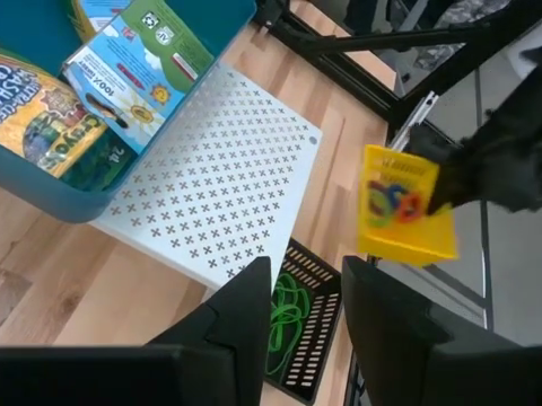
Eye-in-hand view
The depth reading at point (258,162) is 14 inches.
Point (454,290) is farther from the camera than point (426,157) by 61 inches.
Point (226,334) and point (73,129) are 9 inches apart.
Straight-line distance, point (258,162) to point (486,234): 98 inches.
